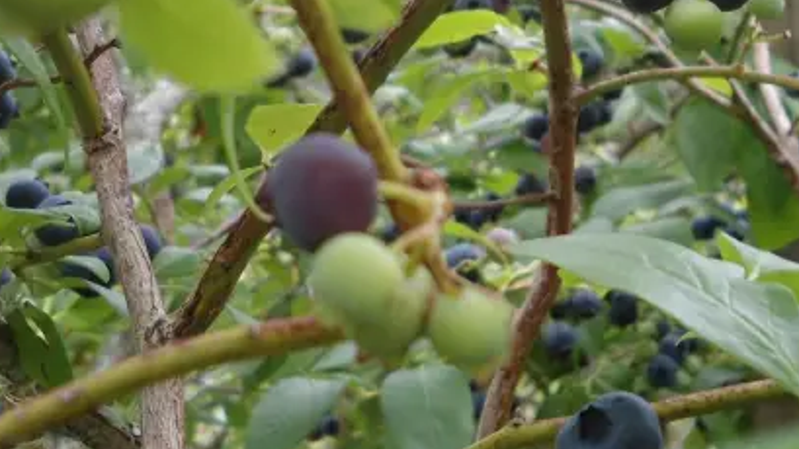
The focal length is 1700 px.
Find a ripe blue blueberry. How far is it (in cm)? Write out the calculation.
Location: (321, 190)
Opposite edges: (276, 215), (372, 163)
Apparent size = √((372 − 276)² + (215 − 163)²) = 109 px
True size ≈ 1.2 cm
Depth = focal length × true size / apparent size = 1700 × 1.2 / 109 = 18.7 cm
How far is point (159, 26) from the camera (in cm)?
17.8
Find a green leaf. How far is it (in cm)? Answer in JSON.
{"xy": [692, 295], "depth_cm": 23.5}
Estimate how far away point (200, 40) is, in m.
0.179
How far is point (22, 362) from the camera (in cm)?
35.5
